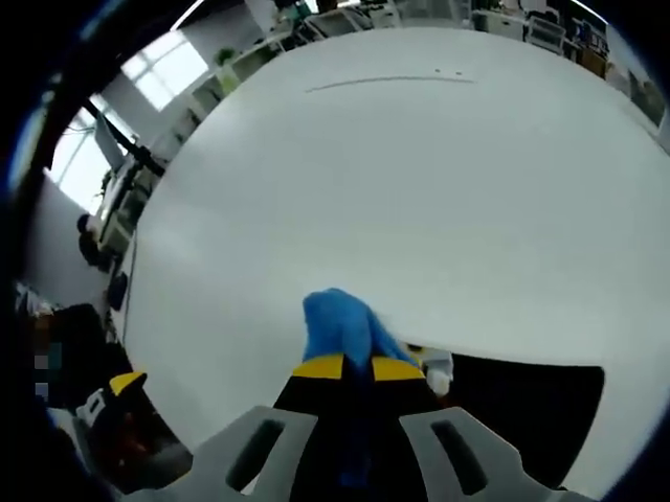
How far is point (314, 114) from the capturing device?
27.0cm

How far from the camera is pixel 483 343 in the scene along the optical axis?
11.4 cm

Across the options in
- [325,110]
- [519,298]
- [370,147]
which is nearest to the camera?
[519,298]

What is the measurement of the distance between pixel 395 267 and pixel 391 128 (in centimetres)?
16.1

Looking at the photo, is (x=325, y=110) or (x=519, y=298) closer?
(x=519, y=298)

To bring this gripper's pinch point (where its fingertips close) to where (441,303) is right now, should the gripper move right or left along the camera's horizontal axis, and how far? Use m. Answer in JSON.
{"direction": "right", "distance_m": 0.051}

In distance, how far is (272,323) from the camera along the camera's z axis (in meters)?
0.164

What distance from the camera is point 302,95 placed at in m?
0.319

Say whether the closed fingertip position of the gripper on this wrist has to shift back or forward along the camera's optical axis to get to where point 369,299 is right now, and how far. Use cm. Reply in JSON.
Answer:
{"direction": "forward", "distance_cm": 2.2}

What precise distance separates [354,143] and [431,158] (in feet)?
0.279

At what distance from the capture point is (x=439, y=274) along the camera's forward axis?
0.462ft

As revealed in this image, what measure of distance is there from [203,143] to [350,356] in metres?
0.553

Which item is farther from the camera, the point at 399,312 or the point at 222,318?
the point at 222,318

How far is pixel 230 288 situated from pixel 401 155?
208 mm

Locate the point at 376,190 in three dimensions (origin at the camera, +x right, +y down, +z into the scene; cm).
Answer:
(2.5, -5.6, 18.2)

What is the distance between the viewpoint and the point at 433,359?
0.115 m

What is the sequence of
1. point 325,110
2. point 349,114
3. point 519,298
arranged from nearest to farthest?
point 519,298
point 349,114
point 325,110

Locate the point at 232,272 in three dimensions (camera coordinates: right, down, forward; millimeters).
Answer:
(-113, 17, 198)

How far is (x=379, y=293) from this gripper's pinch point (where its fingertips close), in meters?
0.038

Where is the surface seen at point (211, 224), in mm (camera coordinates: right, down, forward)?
(-172, -40, 242)

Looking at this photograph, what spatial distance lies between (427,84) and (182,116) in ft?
15.743

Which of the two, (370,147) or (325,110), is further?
(325,110)

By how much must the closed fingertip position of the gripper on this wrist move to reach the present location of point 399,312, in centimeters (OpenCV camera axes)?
(2.3, -1.8, 1.2)

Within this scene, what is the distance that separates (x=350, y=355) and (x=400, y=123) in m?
0.232

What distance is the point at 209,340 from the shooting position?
0.177 metres

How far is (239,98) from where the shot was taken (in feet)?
1.537

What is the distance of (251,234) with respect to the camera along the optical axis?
0.208 meters
